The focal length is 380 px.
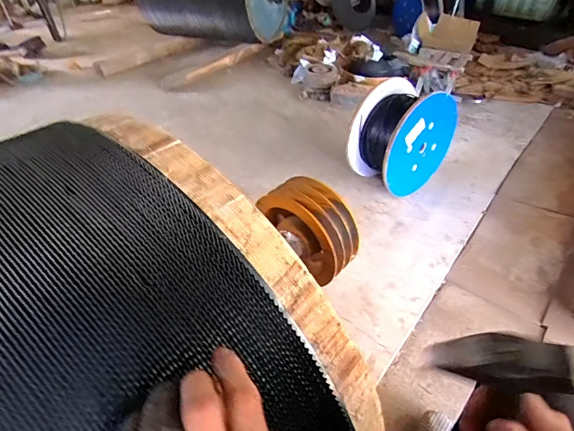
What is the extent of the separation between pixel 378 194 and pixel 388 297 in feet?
1.77

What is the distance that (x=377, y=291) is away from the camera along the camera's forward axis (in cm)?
116.5

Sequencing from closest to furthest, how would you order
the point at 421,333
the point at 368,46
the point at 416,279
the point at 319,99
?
the point at 421,333, the point at 416,279, the point at 319,99, the point at 368,46

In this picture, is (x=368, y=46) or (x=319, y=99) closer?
(x=319, y=99)

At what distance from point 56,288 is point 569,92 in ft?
9.21

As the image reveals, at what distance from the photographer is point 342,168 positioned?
67.36 inches

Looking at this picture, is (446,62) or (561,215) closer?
(561,215)

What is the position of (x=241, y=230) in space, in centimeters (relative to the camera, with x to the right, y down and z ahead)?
(-4.1, 1.4, 35.0)

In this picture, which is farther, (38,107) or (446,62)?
(38,107)

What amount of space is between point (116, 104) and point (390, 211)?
1.81 metres

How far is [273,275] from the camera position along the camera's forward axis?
0.34 meters

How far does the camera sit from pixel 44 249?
519mm

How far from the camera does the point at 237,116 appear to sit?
1952 mm

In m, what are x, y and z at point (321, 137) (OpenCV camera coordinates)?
(0.186, -0.416, 2.032)

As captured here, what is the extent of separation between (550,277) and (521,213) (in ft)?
1.12

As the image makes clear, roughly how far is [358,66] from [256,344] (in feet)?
8.04

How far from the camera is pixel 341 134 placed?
200.8cm

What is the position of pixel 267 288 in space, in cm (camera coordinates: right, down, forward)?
(-1.7, 6.4, 33.1)

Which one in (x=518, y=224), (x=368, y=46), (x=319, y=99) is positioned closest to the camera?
(x=518, y=224)

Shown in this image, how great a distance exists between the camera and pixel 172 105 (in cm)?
234.1

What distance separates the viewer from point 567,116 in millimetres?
2084

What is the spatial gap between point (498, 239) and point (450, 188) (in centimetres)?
30.0

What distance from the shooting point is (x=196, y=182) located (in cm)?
36.6
